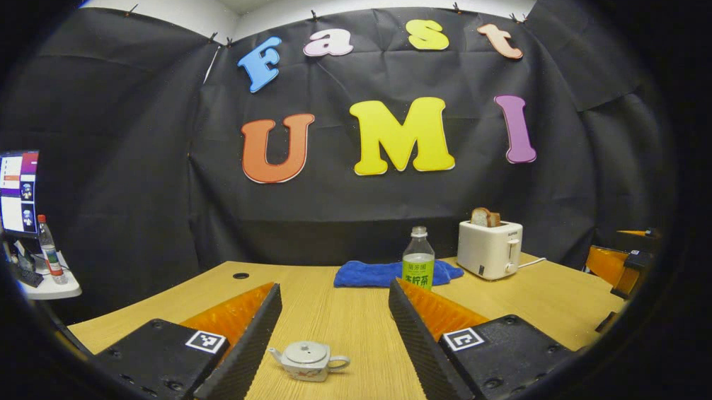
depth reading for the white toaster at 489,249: 48.7 centimetres
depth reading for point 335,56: 76.6 centimetres
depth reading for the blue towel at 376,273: 60.6 centimetres
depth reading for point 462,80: 68.3 centimetres
